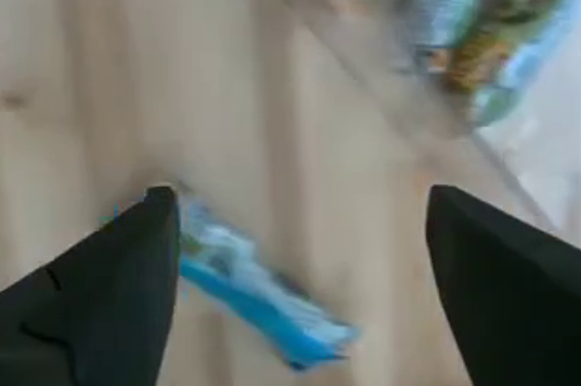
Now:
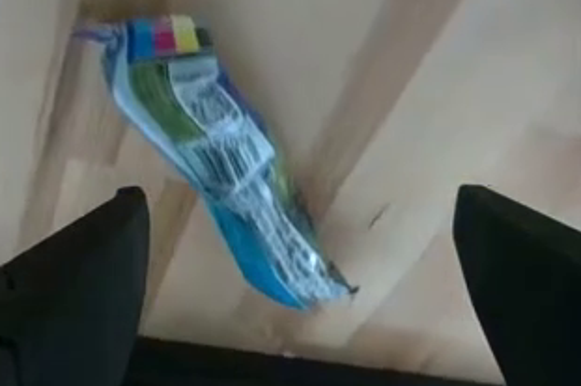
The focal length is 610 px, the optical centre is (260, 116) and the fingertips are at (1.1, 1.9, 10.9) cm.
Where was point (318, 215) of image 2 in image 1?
[305, 285]
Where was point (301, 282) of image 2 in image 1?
[319, 330]
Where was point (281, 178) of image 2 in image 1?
[263, 263]
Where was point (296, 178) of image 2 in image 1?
[273, 262]
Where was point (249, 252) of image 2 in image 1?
[274, 323]
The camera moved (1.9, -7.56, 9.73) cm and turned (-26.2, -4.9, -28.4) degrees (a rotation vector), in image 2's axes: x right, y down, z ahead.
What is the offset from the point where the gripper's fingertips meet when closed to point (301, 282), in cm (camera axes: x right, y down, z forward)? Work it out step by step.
Match in image 1: (319, 330)
Lens distortion: small
Without the rotation = (319, 330) rotated by (26.2, 4.9, 28.4) degrees = (329, 68)
Parallax in y = 68 − 282 = -214 px
Pixels from centre = 68 − 116 = -48 px
Depth = (focal length × move down − pixels from centre × move ahead) / parallax = (610 × (-7.56) − (-48) × 9.73) / (-214) = (-4611.6 − (-467.04)) / (-214) = -4144.56 / (-214) = 19.4 cm
Right of the camera = (x − centre x) × depth / focal length = (301 − 260) × 19.4 / 610 = 1.3 cm
Down from the camera = (y − centre y) × depth / focal length = (282 − 116) × 19.4 / 610 = 5.3 cm
Offset = (right, down, depth) − fingertips = (1.3, 5.3, 19.4) − (1.1, 1.9, 10.9) = (0.2, 3.4, 8.5) cm
Is that point where the fingertips would close? no
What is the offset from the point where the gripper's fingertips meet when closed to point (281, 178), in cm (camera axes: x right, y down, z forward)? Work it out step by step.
Match in image 1: (263, 263)
Lens distortion: small
Without the rotation = (263, 263) rotated by (26.2, 4.9, 28.4) degrees = (313, -13)
Parallax in y = -13 − 178 = -191 px
Pixels from centre = -13 − 116 = -129 px
Depth = (focal length × move down − pixels from centre × move ahead) / parallax = (610 × (-7.56) − (-129) × 9.73) / (-191) = (-4611.6 − (-1255.17)) / (-191) = -3356.43 / (-191) = 17.6 cm
Right of the camera = (x − centre x) × depth / focal length = (281 − 260) × 17.6 / 610 = 0.6 cm
Down from the camera = (y − centre y) × depth / focal length = (178 − 116) × 17.6 / 610 = 1.8 cm
Offset = (right, down, depth) − fingertips = (0.6, 1.8, 17.6) − (1.1, 1.9, 10.9) = (-0.5, -0.1, 6.7) cm
Is that point where the fingertips would close? no
